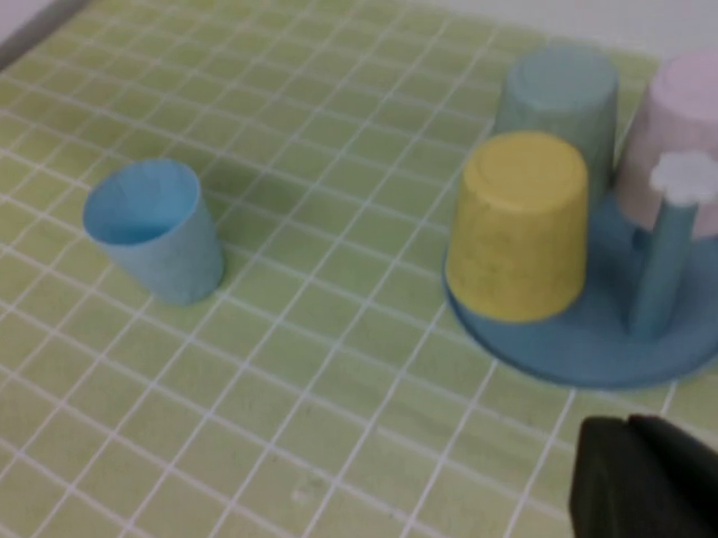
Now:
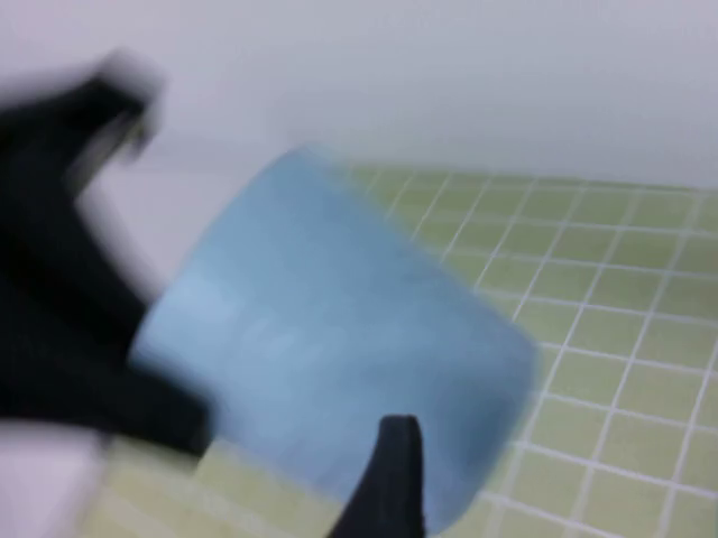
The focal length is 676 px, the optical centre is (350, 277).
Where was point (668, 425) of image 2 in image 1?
[444, 186]
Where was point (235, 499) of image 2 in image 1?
[52, 202]
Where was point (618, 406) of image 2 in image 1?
[411, 169]
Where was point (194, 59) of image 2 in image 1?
out of view
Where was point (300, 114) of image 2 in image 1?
out of view
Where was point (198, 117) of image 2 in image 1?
out of view
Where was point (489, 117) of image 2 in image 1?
out of view
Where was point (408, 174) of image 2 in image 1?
out of view
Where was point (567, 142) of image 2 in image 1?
out of view
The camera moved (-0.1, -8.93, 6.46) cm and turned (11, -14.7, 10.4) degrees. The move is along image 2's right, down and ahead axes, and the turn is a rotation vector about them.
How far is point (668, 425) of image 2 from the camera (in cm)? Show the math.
Match in image 1: (444, 186)
Lens distortion: small
Without the rotation = (444, 186) rotated by (-11, 14.7, -10.4) degrees = (622, 282)
Parallax in y = 282 − 425 = -143 px
Pixels from centre = 282 − 277 = 5 px
Depth = (focal length × move down − pixels from centre × move ahead) ÷ parallax = (676 × (-8.93) − 5 × 6.46) ÷ (-143) = (-6036.68 − 32.3) ÷ (-143) = -6068.98 ÷ (-143) = 42.4 cm
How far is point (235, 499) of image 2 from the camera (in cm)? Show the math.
Match in image 1: (52, 202)
Lens distortion: small
Without the rotation = (52, 202) rotated by (-11, 14.7, -10.4) degrees = (244, 369)
Parallax in y = 369 − 499 = -130 px
Pixels from centre = 369 − 277 = 92 px
Depth = (focal length × move down − pixels from centre × move ahead) ÷ parallax = (676 × (-8.93) − 92 × 6.46) ÷ (-130) = (-6036.68 − 594.32) ÷ (-130) = -6631 ÷ (-130) = 51.0 cm
